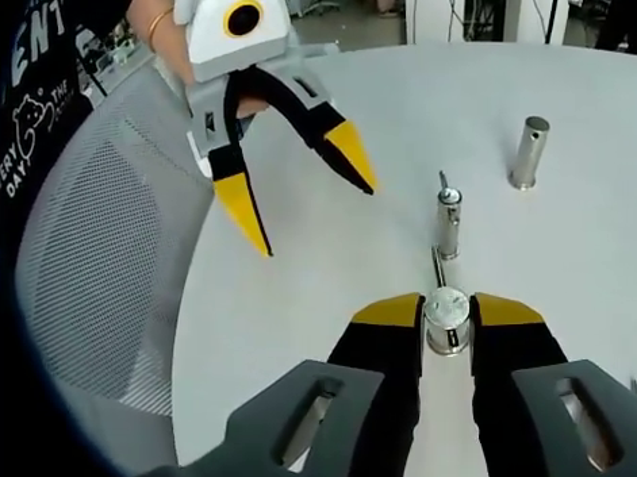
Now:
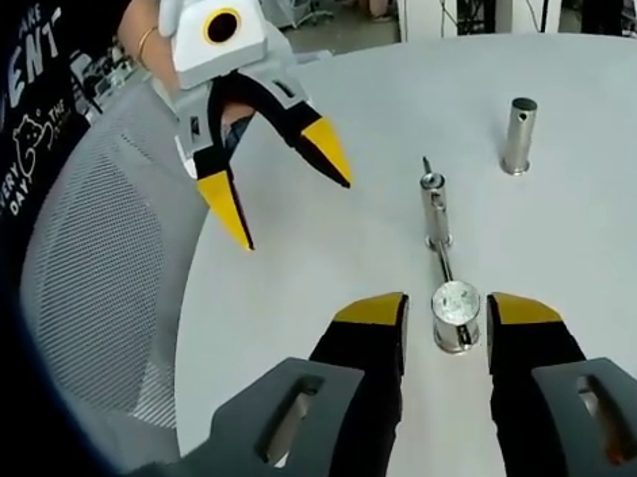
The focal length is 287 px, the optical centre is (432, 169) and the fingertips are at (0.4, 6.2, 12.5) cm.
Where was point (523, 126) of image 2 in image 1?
[534, 145]
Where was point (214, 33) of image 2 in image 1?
[234, 25]
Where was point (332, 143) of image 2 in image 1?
[355, 148]
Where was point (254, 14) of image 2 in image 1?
[278, 7]
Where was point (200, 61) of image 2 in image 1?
[218, 54]
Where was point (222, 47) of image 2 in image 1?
[242, 41]
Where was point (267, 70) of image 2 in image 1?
[287, 67]
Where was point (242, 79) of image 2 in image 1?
[261, 74]
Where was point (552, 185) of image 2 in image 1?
[556, 201]
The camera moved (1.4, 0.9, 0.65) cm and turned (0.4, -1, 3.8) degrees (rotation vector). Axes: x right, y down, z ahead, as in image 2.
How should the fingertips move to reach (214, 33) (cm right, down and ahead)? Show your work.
Match in image 1: (234, 25)
Lens distortion: too large to triangulate
Depth by eye ≈ 13.2 cm
Right of the camera ≈ -14.5 cm
Down from the camera ≈ -9.0 cm
From the fingertips = (right, down, depth) - fingertips = (-14.5, -9.0, 13.2) - (0.4, 6.2, 12.5) = (-14.9, -15.2, 0.7) cm
Between the fingers? no
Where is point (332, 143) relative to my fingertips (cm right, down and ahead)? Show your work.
Match in image 1: (355, 148)
Lens distortion: too large to triangulate
Depth by eye ≈ 17.4 cm
Right of the camera ≈ -6.4 cm
Down from the camera ≈ -1.6 cm
From the fingertips = (right, down, depth) - fingertips = (-6.4, -1.6, 17.4) - (0.4, 6.2, 12.5) = (-6.8, -7.8, 4.9) cm
Between the fingers? no
